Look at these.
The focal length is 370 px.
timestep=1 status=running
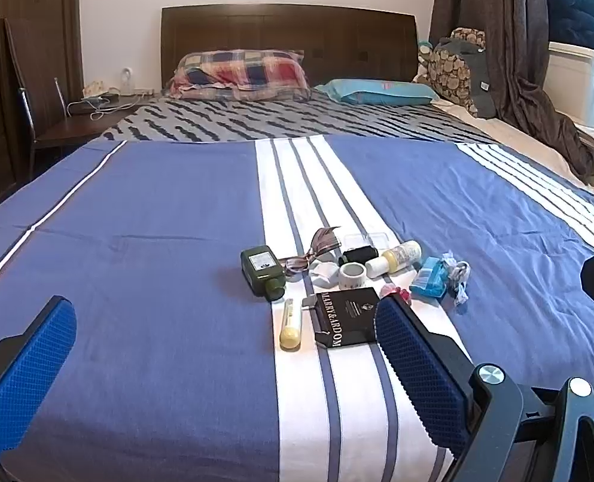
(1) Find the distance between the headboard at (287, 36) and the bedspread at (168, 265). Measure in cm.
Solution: 176.3
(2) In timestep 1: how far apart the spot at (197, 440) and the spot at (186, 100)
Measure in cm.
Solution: 155.4
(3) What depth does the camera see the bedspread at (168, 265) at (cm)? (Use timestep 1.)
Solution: 47.6
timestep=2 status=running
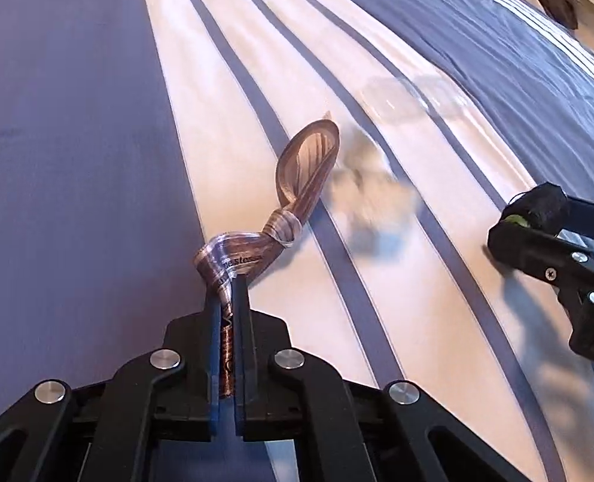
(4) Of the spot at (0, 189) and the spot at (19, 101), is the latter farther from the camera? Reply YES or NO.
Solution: YES.
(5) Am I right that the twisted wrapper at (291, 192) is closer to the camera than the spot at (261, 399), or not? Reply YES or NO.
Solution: NO.
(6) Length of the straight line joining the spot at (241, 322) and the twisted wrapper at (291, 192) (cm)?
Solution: 6.1
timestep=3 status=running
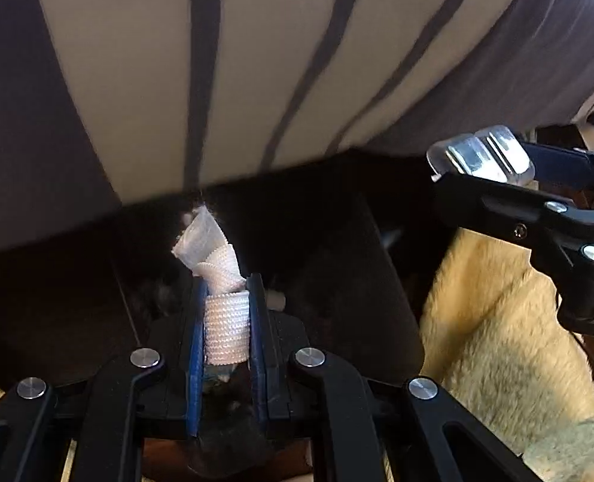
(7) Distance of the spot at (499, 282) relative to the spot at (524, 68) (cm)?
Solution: 23.0
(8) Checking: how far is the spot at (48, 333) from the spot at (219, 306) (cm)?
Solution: 31.8
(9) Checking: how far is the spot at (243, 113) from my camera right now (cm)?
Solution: 16.2
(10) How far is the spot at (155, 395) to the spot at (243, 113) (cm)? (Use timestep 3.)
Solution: 13.2
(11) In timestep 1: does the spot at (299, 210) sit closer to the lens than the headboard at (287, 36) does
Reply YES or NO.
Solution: YES.
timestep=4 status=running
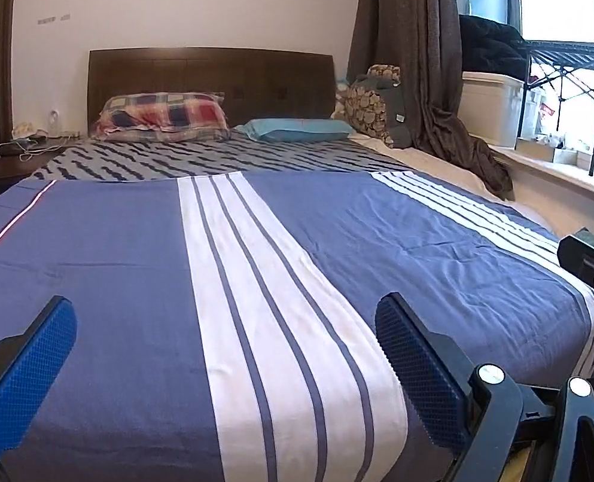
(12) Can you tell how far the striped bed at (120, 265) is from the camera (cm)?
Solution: 54.7
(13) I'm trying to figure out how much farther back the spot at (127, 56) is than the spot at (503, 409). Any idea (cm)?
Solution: 166.6
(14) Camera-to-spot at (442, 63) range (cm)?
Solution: 152.9
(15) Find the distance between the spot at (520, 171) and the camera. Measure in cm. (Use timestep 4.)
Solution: 127.1
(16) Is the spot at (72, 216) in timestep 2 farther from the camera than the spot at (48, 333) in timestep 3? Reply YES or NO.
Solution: NO.
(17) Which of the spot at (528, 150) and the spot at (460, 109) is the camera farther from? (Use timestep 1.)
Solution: spot at (460, 109)
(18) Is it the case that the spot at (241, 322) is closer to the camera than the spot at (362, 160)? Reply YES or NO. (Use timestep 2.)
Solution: YES.
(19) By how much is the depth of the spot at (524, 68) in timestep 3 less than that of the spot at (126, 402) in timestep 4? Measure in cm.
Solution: 10.5
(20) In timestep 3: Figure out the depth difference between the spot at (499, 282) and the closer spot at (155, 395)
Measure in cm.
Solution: 29.0
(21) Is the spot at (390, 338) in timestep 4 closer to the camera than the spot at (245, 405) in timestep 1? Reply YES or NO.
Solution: YES.
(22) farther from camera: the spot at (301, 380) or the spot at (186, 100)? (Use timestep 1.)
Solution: spot at (186, 100)
